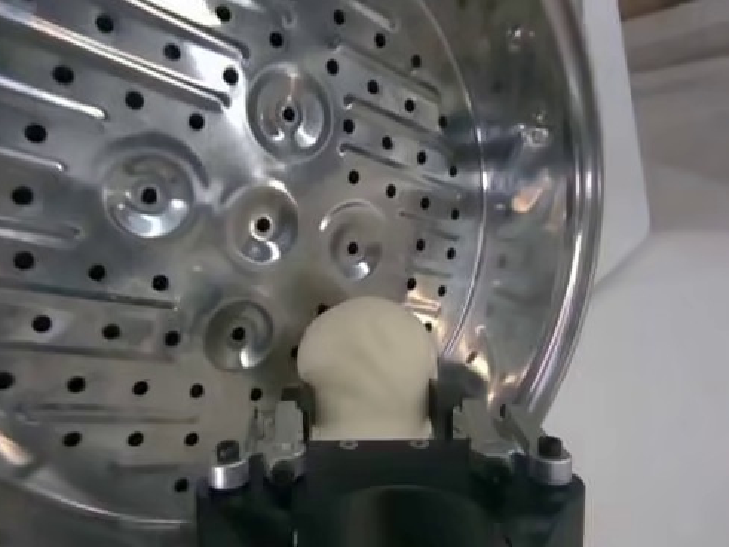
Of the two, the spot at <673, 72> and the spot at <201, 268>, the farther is the spot at <673, 72>.
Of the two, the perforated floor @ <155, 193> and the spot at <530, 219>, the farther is the spot at <530, 219>.
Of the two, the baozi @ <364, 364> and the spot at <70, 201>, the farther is the baozi @ <364, 364>.
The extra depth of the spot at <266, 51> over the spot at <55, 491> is 31 millimetres.
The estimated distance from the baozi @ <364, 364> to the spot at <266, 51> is 146 millimetres.
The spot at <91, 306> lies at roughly 189 millimetres from the camera.
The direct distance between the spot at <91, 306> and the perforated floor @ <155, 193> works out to 52 millimetres.
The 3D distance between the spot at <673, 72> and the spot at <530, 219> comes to 1243 millimetres.
